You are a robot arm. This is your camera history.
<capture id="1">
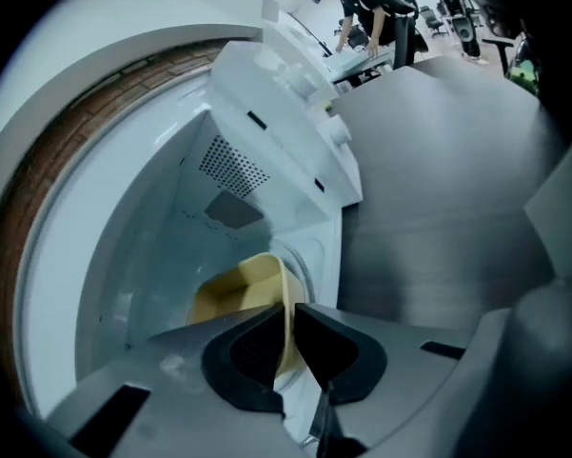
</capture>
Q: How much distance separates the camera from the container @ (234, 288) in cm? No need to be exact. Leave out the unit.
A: 17
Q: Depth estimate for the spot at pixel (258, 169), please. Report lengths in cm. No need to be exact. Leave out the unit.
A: 12
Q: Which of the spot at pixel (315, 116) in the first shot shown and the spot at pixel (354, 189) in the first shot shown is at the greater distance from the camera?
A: spot at pixel (354, 189) in the first shot shown
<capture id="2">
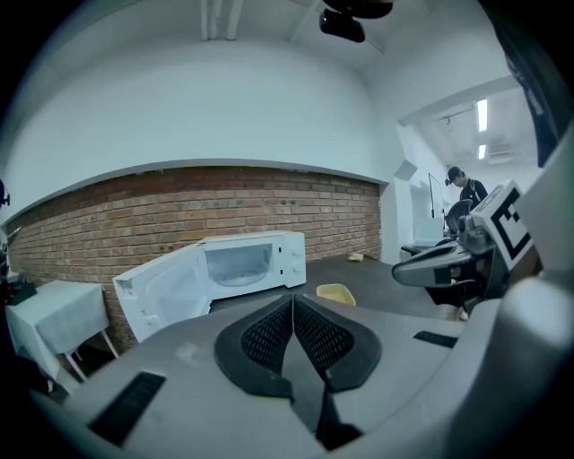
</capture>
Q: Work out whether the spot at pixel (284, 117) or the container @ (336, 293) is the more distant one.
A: spot at pixel (284, 117)
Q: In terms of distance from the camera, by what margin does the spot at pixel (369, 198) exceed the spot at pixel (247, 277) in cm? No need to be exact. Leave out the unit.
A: 62
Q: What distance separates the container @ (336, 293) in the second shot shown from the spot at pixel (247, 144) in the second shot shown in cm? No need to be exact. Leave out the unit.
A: 84
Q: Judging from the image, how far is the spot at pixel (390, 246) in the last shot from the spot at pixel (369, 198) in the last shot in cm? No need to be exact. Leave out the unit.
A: 55
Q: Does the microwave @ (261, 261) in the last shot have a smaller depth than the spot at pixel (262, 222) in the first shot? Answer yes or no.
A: No.
